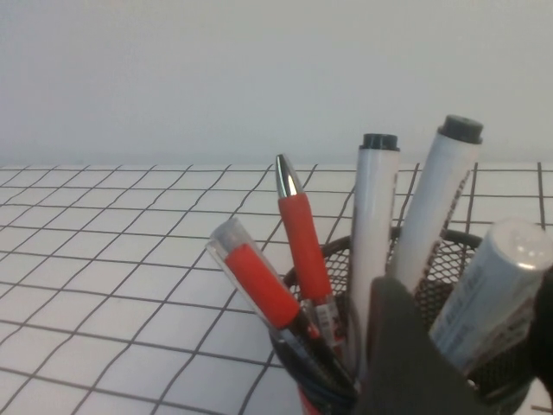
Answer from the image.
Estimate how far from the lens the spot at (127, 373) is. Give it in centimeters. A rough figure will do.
Close to 31 centimeters.
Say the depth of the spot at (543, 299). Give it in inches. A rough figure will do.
5 inches.
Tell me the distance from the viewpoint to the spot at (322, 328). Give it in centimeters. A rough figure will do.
It's about 19 centimeters away.
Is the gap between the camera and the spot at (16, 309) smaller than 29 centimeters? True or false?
False.
